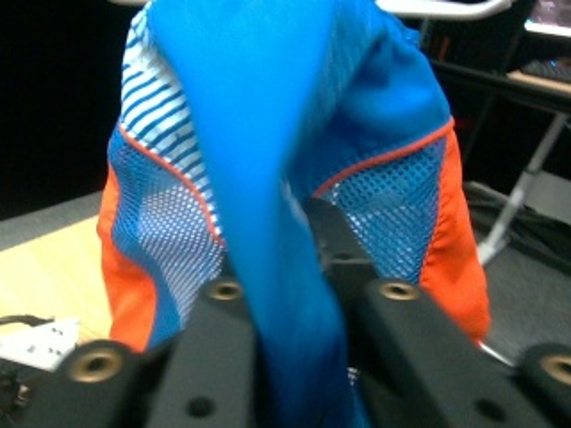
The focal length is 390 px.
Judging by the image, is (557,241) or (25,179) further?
(557,241)

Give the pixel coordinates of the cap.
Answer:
(275, 179)

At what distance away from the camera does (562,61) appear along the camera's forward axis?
1.308m

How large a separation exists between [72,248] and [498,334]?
4.355 feet

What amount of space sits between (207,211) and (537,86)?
1076 millimetres

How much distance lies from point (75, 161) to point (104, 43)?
19.31 inches

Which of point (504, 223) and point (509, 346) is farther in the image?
point (504, 223)

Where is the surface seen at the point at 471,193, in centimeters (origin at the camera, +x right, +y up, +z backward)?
(93.2, 10.4, -203.9)

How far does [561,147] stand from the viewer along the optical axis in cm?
154.5

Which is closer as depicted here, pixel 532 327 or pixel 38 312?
pixel 38 312

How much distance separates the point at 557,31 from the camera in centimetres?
128.7

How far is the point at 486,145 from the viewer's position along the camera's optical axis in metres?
1.996

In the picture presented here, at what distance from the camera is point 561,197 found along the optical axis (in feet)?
4.862

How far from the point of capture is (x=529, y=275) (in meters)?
1.606

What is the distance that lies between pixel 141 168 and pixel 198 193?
0.022m

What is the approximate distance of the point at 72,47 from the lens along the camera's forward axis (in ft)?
4.468

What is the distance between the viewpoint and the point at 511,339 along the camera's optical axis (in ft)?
4.363

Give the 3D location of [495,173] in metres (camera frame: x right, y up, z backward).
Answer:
(1.041, 0.201, -2.031)
